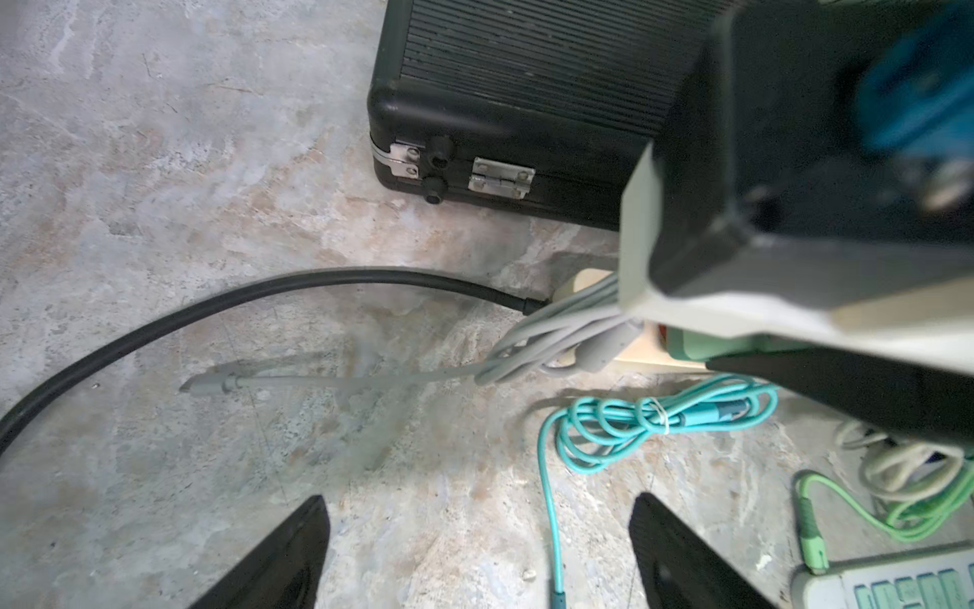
Compute the x-y correction (end-effector frame, no approach) needed to point the gripper at the black case at (543, 85). Tell me briefly.
Answer:
Just 3.1 cm right and 10.5 cm up.
